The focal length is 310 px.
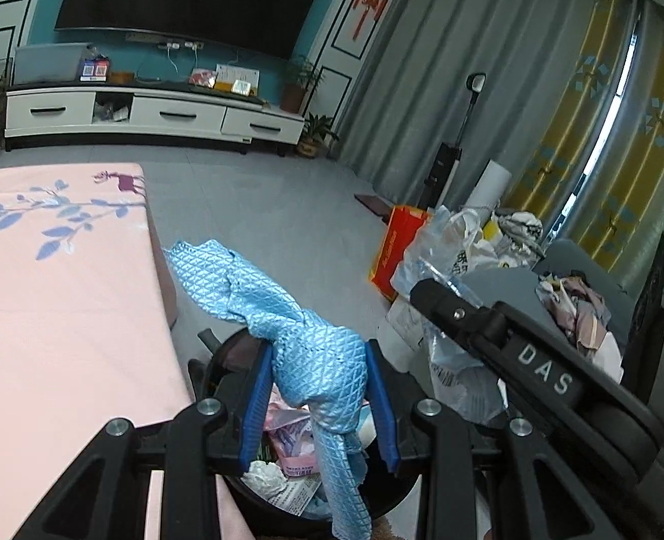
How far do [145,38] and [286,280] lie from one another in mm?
1750

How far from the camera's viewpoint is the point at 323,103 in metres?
2.310

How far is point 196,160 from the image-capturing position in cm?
159.5

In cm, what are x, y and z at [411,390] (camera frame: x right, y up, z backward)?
(2.4, -3.6, -8.5)

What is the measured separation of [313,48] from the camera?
75.65 inches

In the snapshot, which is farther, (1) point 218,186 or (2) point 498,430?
(1) point 218,186

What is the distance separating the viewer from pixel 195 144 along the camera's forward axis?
1732mm

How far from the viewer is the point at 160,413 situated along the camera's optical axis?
0.193 metres

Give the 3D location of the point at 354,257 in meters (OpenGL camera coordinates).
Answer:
(0.101, 0.056, -1.391)

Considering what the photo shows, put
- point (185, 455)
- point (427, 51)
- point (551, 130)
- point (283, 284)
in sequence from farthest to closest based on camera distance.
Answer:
point (427, 51) → point (551, 130) → point (283, 284) → point (185, 455)

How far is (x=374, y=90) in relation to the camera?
7.465ft

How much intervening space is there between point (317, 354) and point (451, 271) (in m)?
0.097

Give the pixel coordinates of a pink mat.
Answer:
[26,310]

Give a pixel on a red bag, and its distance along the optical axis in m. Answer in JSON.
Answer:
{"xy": [395, 249], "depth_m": 1.152}

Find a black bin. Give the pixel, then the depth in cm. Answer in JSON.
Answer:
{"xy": [392, 498], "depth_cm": 21.3}

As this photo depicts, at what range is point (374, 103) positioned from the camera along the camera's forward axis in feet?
7.543

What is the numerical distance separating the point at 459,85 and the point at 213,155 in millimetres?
1690

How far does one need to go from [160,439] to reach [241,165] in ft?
6.208

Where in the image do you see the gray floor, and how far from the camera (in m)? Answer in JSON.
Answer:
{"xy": [279, 229], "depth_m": 1.326}

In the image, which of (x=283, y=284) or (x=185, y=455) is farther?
(x=283, y=284)

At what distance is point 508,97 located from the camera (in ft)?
4.767
